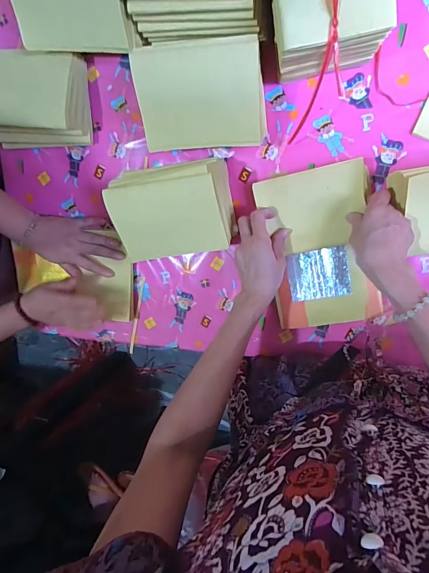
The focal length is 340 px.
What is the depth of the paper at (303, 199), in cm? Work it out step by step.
Opposite edges: (254, 202), (367, 175)
True size ≈ 17.0 cm
Size in the image = √((367 − 254)² + (202 − 175)²) = 116 px
Distance = focal length × true size ÷ size in the image = 340 × 17.0 ÷ 116 = 49.8 cm
